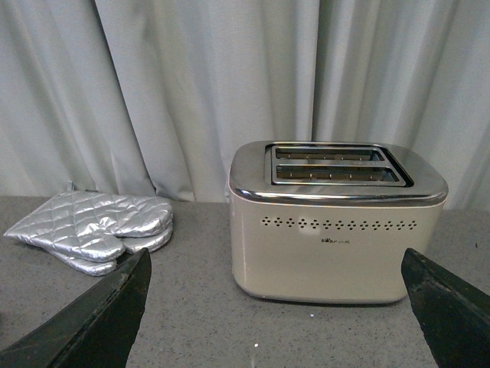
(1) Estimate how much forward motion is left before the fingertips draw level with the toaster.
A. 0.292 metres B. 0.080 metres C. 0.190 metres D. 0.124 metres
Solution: C
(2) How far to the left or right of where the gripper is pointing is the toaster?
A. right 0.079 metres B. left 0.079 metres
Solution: A
